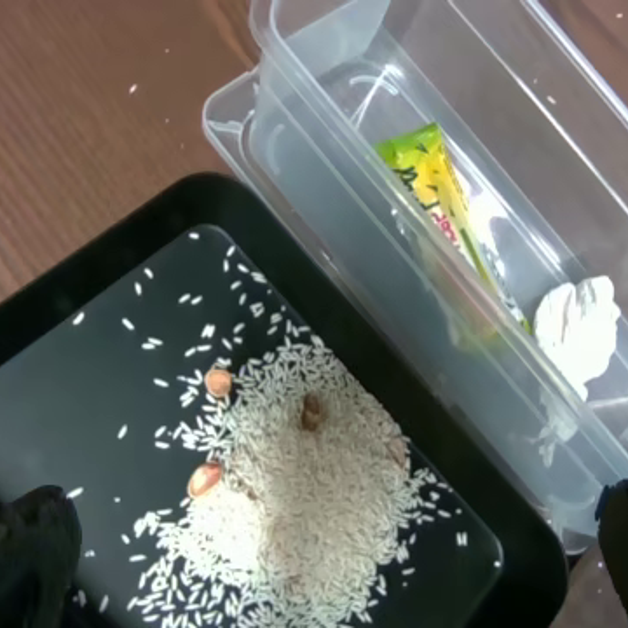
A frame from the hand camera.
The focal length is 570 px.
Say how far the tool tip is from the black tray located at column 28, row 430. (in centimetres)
about 21.4 cm
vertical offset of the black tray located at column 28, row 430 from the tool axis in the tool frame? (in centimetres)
down: 8.6 cm
